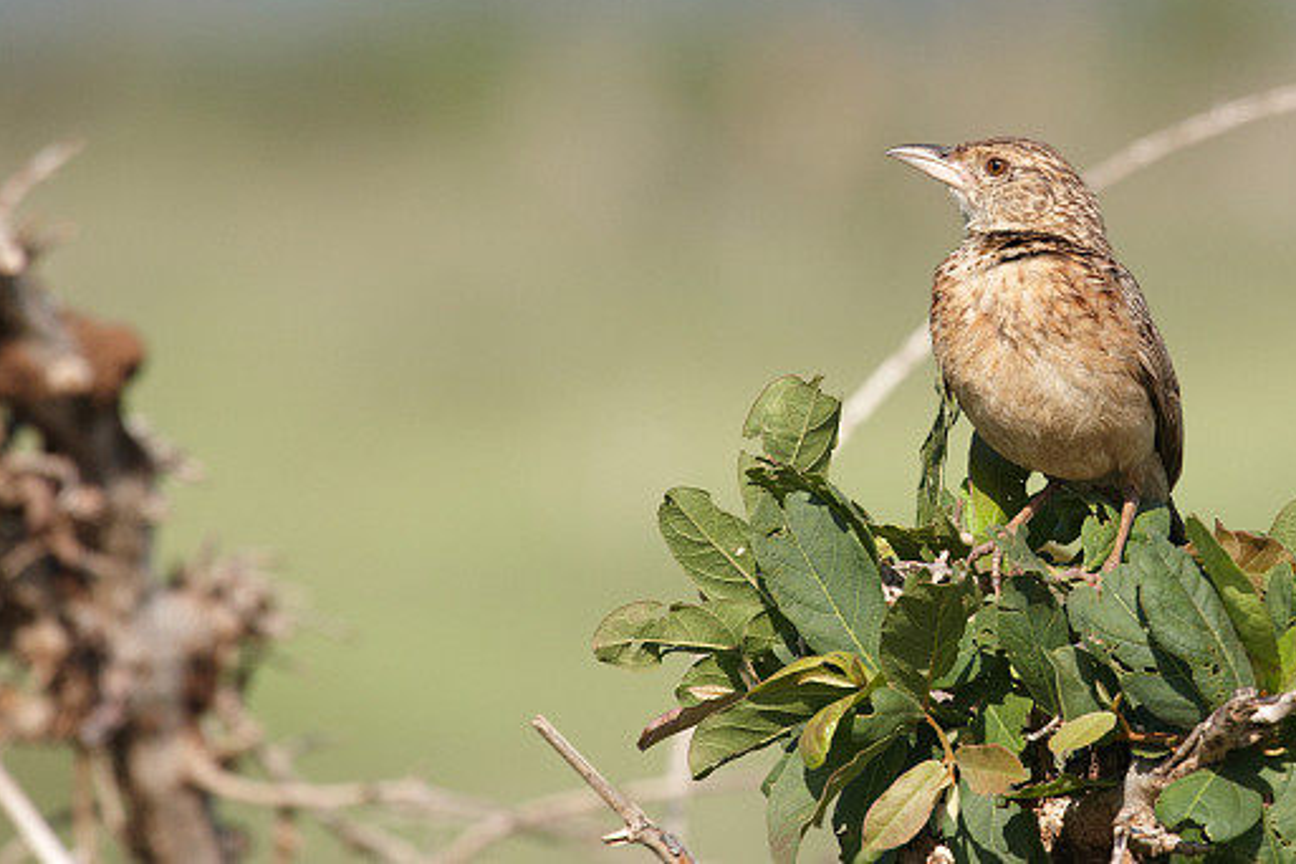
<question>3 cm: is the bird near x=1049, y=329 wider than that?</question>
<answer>yes</answer>
